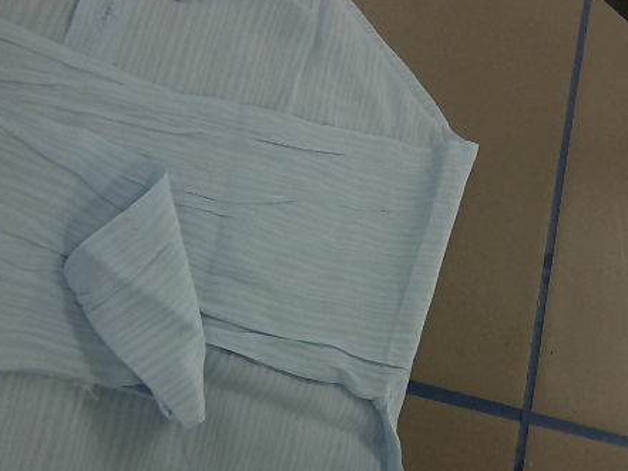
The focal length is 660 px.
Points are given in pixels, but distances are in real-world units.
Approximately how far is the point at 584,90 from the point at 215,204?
38.8 cm

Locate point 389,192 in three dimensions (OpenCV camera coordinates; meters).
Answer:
(0.052, -0.029, 0.454)

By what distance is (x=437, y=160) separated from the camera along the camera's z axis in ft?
1.559

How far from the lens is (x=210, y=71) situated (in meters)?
0.392

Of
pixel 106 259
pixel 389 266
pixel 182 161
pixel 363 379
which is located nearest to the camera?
pixel 106 259

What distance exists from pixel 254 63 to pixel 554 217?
29.5 centimetres

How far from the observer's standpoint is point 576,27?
60.0cm

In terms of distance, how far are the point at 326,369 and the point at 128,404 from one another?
0.120 meters

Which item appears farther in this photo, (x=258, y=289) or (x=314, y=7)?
(x=314, y=7)

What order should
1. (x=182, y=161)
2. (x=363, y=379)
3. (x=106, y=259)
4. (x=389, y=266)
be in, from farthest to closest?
(x=389, y=266) > (x=363, y=379) > (x=182, y=161) > (x=106, y=259)

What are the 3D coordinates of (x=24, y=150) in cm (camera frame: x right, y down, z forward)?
(-14.0, -4.1, 33.0)

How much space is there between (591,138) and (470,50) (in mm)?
162

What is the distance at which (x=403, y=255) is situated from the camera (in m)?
0.449

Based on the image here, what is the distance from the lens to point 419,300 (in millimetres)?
444

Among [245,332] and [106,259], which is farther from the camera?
[245,332]

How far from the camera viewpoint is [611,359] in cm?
58.2

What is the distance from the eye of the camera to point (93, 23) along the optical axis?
1.169 ft

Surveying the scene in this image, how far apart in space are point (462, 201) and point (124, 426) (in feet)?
0.948

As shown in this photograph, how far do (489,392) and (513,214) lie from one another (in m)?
0.143

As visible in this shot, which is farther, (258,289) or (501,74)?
(501,74)

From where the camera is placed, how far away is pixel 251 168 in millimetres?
398

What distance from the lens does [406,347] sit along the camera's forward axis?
1.422 feet

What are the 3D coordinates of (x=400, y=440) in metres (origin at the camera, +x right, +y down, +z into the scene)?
(0.059, 0.139, 0.441)
